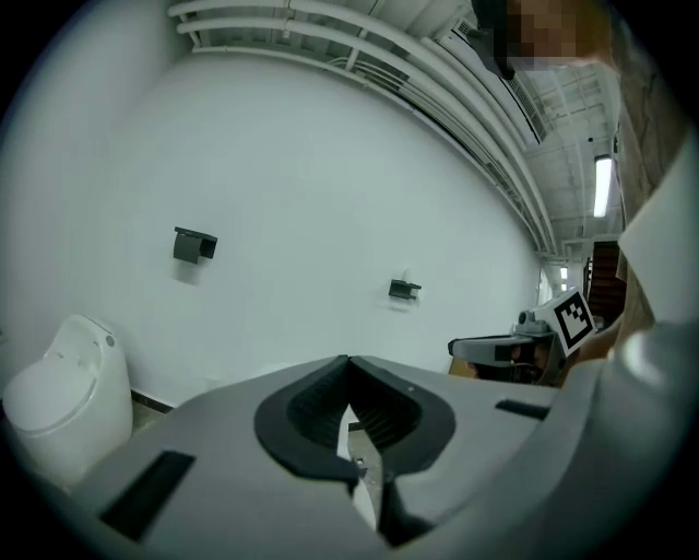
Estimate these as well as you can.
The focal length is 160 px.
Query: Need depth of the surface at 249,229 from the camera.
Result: Somewhere near 28.0 inches.
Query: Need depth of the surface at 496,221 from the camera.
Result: Somewhere near 61.2 inches.
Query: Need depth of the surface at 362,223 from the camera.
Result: Somewhere near 36.2 inches.
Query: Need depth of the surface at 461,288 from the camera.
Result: Somewhere near 50.1 inches.
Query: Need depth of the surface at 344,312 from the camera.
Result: Somewhere near 35.3 inches.
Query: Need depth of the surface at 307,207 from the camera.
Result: Somewhere near 31.7 inches.
